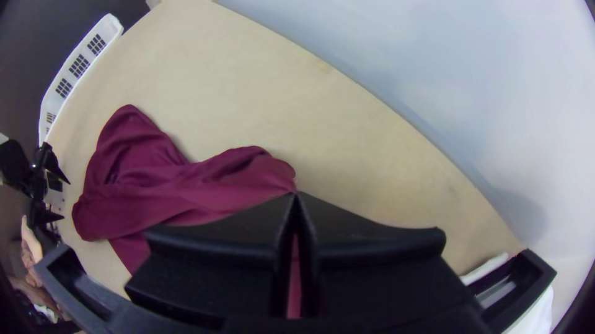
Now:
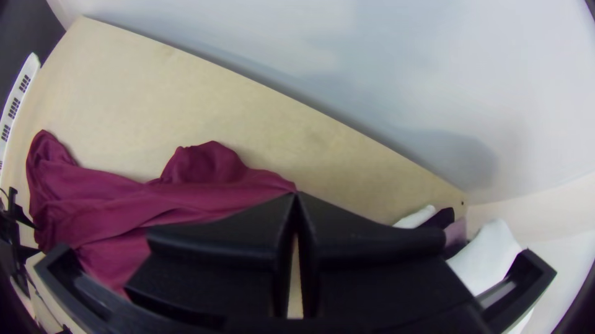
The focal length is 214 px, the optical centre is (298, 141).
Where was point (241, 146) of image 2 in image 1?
[402, 188]
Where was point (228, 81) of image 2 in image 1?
[392, 122]
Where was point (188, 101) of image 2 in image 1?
[355, 132]
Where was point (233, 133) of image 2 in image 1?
[397, 174]
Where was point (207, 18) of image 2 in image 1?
[376, 51]
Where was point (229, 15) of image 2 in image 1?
[403, 58]
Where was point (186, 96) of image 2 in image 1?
[353, 127]
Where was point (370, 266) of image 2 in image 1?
on the gripper
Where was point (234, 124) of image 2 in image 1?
[398, 166]
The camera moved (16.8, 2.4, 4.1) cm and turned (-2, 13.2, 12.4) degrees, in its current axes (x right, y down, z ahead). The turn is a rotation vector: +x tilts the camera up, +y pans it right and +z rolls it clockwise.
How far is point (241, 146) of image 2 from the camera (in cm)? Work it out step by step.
Same point in image 1: (402, 188)
Lens distortion: too large to triangulate
Estimated depth ≈ 27.0 cm
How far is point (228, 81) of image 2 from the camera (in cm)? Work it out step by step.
Same point in image 1: (392, 122)
Lens distortion: too large to triangulate
Estimated depth ≈ 29.7 cm
